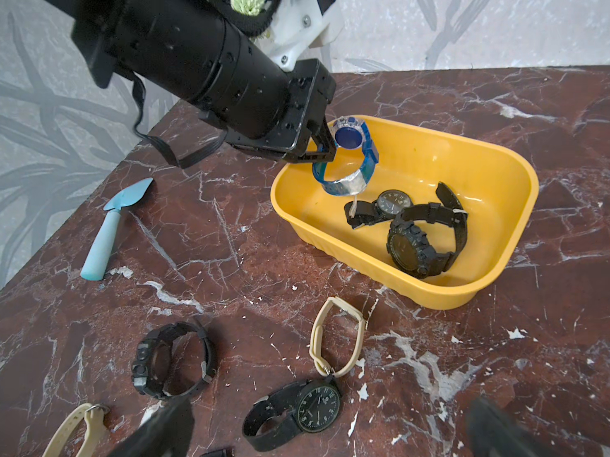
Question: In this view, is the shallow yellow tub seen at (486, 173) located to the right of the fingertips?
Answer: Yes.

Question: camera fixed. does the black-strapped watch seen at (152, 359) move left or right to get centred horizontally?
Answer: right

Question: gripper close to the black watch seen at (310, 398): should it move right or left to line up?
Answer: left

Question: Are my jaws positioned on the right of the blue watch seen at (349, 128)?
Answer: No.

